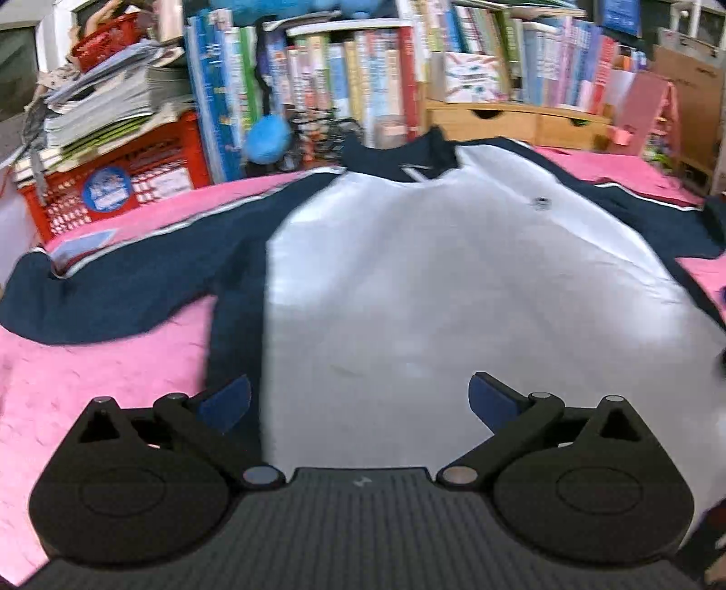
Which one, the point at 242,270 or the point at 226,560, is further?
the point at 242,270

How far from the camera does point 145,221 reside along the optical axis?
0.411 m

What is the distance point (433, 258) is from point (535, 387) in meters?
0.138

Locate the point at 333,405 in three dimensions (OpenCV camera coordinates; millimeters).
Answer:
(-16, 61, 181)

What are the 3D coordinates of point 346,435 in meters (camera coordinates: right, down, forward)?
(-0.008, 0.073, 0.167)

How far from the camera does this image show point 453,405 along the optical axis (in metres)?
0.175

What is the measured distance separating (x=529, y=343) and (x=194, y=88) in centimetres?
51.5

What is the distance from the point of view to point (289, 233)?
12.41 inches

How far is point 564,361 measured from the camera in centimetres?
18.6

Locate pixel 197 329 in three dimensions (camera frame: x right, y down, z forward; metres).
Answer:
(-0.127, 0.027, 0.238)

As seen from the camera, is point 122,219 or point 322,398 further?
point 122,219

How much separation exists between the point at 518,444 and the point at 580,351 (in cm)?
16.4

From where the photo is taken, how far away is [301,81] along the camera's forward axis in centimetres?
45.2

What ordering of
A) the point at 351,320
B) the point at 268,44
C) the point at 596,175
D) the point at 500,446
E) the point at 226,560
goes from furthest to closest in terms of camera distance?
the point at 596,175
the point at 268,44
the point at 351,320
the point at 500,446
the point at 226,560

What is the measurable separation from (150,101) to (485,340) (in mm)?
454

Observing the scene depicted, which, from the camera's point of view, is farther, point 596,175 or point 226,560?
point 596,175

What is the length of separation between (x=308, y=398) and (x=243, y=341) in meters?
0.065

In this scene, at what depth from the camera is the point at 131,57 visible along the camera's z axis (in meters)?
0.289

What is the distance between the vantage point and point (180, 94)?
384mm

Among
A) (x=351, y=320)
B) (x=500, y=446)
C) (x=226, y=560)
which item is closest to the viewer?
(x=226, y=560)

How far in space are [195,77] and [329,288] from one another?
0.394 metres

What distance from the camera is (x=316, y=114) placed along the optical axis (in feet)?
1.611

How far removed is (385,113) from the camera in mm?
519
